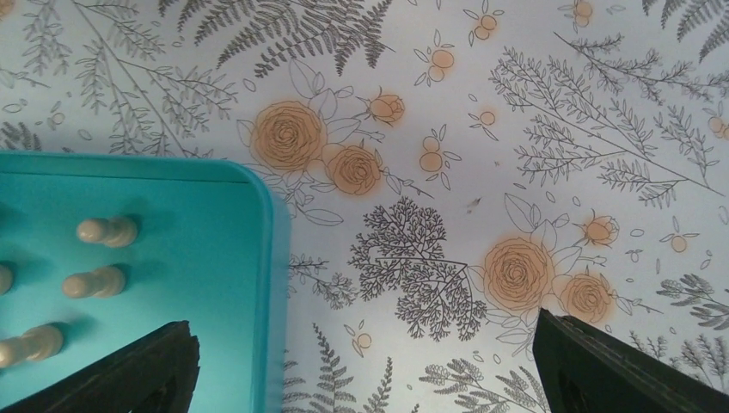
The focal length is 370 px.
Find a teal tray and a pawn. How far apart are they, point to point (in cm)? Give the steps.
Teal tray: at (204, 262), depth ≈ 18.9 cm
Pawn: at (113, 232), depth ≈ 17.3 cm
Difference across the image ≈ 4.0 cm
Depth difference = 18.9 - 17.3 = 1.6 cm
Distance = √(difference across the image² + depth difference²) = √(4.0² + 1.6²) = 4.3 cm
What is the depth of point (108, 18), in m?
0.201
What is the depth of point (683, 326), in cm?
20.5
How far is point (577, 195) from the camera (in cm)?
20.9
